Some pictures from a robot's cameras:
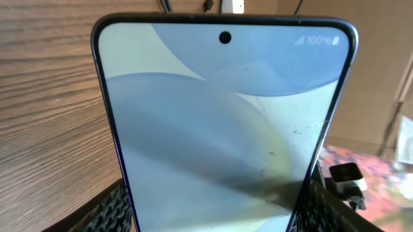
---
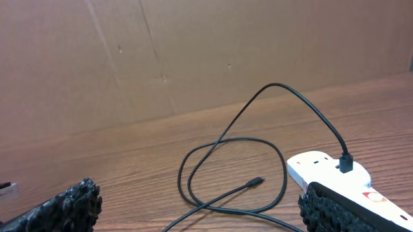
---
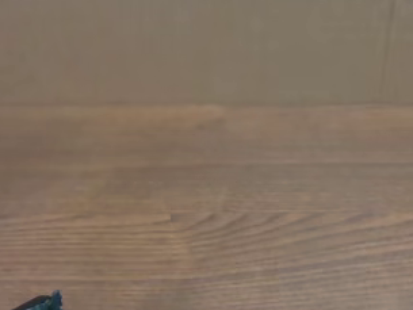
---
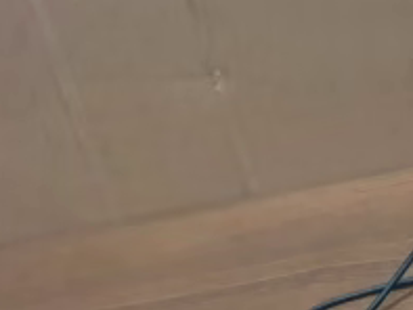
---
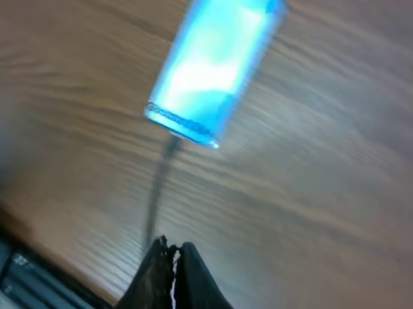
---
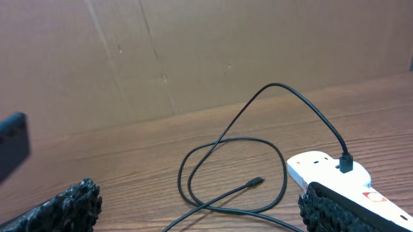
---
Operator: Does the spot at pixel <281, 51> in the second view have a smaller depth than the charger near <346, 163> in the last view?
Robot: No
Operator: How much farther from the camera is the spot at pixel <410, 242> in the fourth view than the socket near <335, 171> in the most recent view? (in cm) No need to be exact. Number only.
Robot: 24
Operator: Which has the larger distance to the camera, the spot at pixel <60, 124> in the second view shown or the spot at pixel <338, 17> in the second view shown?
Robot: spot at pixel <60, 124> in the second view shown
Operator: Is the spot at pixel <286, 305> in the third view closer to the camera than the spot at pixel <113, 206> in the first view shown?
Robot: No
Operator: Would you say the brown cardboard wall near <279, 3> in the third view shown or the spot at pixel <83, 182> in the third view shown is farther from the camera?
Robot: brown cardboard wall near <279, 3> in the third view shown
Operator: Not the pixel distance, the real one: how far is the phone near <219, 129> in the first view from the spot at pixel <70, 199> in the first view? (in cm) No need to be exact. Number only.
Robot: 21
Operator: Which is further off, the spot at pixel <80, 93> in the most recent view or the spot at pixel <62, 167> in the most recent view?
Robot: spot at pixel <80, 93> in the most recent view
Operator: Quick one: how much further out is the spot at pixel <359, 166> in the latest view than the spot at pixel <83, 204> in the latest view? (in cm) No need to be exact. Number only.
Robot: 16
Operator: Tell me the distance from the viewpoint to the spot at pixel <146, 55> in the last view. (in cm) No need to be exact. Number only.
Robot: 59
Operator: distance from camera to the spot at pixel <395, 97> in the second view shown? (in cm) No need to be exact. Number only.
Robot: 46
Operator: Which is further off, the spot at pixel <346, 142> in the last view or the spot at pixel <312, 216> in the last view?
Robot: spot at pixel <346, 142> in the last view
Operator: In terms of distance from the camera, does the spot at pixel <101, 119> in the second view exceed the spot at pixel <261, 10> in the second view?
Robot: Yes
